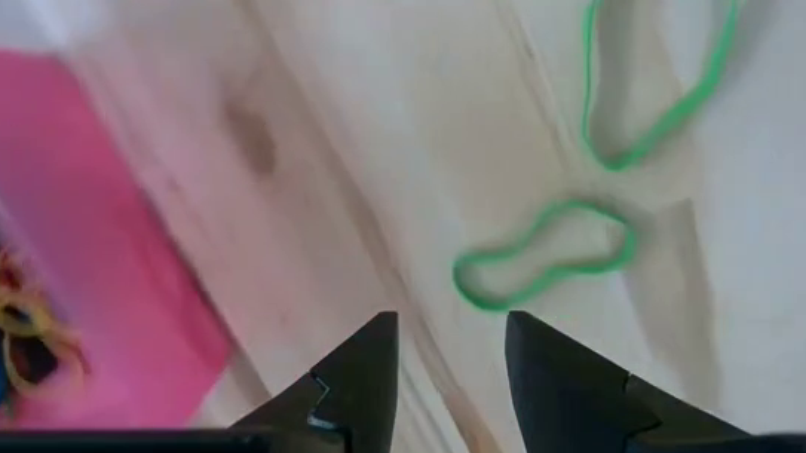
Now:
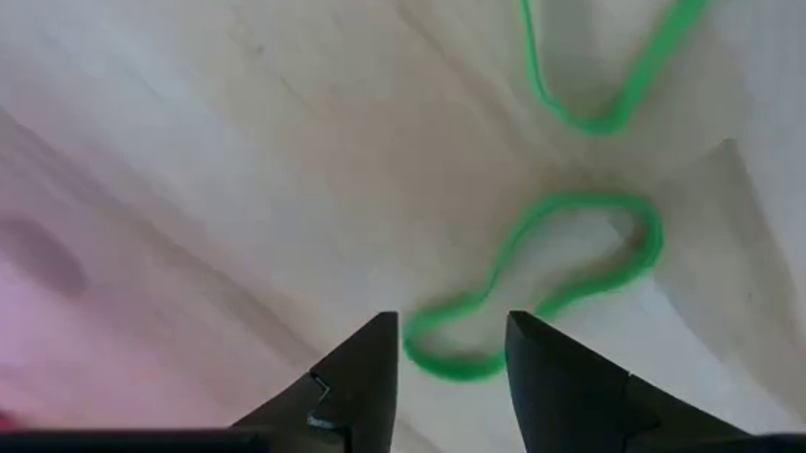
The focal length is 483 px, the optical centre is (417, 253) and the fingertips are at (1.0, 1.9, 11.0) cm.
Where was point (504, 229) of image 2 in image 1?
[538, 213]
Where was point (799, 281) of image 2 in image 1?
[716, 304]
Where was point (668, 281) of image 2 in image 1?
[631, 280]
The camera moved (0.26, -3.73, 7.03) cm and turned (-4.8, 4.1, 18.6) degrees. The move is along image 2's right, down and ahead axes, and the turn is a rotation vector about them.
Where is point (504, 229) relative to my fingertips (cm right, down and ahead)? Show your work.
Match in image 1: (538, 213)
Lens distortion: small
Corrected for the turn = (538, 213) rotated by (4.8, -4.1, -18.6) degrees = (478, 142)
Shift in y = 142 - 229 = -87 px
Pixels from centre = 142 - 253 = -111 px
Depth = (focal length * move down - pixels from centre * move ahead) / shift = (483 * (-3.73) - (-111) * 7.03) / (-87) = (-1801.59 - (-780.33)) / (-87) = -1021.26 / (-87) = 11.7 cm
Right of the camera = (x - centre x) * depth / focal length = (504 - 417) * 11.7 / 483 = 2.1 cm
Down from the camera = (y - centre y) * depth / focal length = (229 - 253) * 11.7 / 483 = -0.6 cm
From the fingertips = (right, down, depth) - fingertips = (2.1, -0.6, 11.7) - (1.0, 1.9, 11.0) = (1.1, -2.5, 0.7) cm
Between the fingers? no
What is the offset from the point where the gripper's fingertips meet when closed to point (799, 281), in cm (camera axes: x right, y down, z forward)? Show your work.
Match in image 1: (716, 304)
Lens distortion: small
Corrected for the turn = (716, 304) rotated by (4.8, -4.1, -18.6) degrees = (666, 174)
Shift in x = 666 - 799 = -133 px
Pixels from centre = 666 - 417 = 249 px
Depth = (focal length * move right - pixels from centre * move ahead) / shift = (483 * 0.26 - 249 * 7.03) / (-133) = (125.58 - 1750.47) / (-133) = -1624.89 / (-133) = 12.2 cm
Right of the camera: about 9.8 cm
Down from the camera: about 0.7 cm
From the fingertips = (right, down, depth) - fingertips = (9.8, 0.7, 12.2) - (1.0, 1.9, 11.0) = (8.8, -1.2, 1.2) cm
Between the fingers? no
